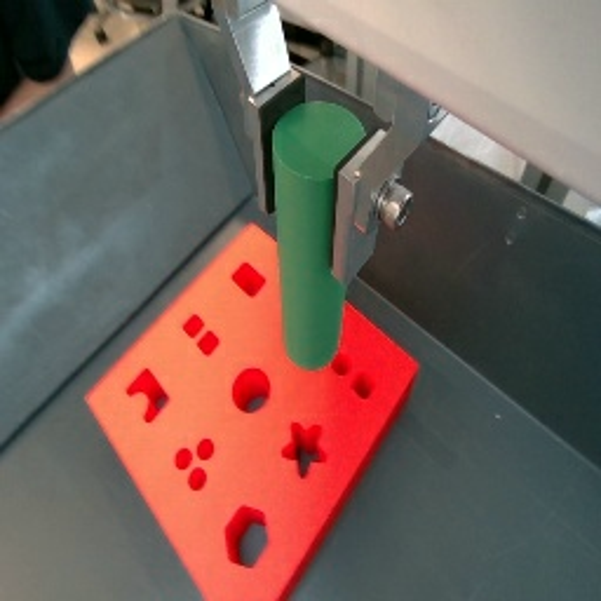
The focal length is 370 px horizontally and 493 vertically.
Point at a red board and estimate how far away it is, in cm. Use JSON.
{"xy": [228, 442], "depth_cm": 32.3}
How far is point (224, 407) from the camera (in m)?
0.339
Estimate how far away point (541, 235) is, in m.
0.299
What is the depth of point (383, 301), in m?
0.436
